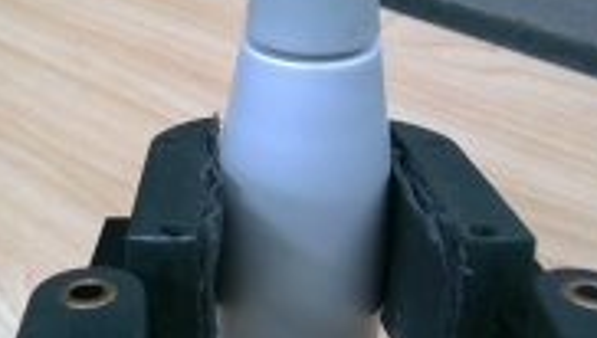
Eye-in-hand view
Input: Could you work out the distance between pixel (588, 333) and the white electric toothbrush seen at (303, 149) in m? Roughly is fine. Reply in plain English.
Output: Measured point to point, pixel (588, 333) and the white electric toothbrush seen at (303, 149) are 0.04 m apart.
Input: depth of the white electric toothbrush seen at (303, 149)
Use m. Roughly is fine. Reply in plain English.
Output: Looking through the camera, the white electric toothbrush seen at (303, 149) is about 0.08 m away.
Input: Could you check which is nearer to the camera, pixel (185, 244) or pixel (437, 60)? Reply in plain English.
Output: Of pixel (437, 60) and pixel (185, 244), the one nearer the lens is pixel (185, 244).
